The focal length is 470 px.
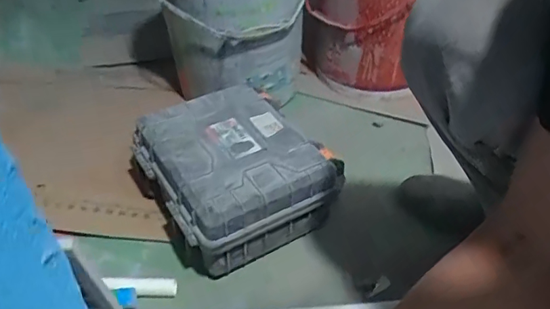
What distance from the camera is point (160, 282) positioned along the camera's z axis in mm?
704

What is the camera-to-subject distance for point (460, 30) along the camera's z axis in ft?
1.21

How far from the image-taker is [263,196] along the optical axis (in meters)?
0.67

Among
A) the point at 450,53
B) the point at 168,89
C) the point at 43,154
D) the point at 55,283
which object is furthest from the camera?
the point at 43,154

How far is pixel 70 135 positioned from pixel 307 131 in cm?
65.9

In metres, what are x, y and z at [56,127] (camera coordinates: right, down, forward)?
(-0.578, -0.071, 1.256)

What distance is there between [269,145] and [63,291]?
0.52 metres

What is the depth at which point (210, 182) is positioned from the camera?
2.240ft

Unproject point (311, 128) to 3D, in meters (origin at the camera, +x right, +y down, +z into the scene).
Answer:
(0.083, -0.060, 1.087)

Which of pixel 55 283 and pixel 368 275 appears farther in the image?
pixel 368 275

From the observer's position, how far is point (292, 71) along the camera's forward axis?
1067 millimetres

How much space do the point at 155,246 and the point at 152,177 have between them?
4.42 inches

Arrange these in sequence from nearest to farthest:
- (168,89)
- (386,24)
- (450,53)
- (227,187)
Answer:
(450,53) → (227,187) → (386,24) → (168,89)

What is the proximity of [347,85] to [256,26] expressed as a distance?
28.8cm

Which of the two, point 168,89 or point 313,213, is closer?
point 313,213

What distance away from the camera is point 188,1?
0.91 meters

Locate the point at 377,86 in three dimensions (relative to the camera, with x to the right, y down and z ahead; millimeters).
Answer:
(231, -153, 1066)

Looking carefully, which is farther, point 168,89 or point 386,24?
point 168,89

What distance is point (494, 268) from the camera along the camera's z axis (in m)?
0.42

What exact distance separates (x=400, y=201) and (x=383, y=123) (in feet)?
0.89

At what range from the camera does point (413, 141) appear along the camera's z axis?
0.99m

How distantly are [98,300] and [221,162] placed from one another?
0.39 metres

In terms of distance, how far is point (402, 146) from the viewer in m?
1.00
